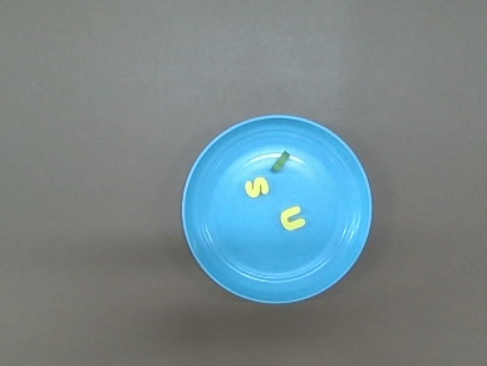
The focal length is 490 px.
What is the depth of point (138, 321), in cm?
55.6
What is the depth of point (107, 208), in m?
0.532
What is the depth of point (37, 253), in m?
0.542
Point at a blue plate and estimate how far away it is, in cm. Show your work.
Position in the image: (254, 248)
Endpoints: (182, 209), (372, 209)
Size in the image = 372 - 182 = 190 px
Real size: about 19.7 cm
Depth = focal length * real size / size in the image = 490 * 19.7 / 190 = 50.8 cm
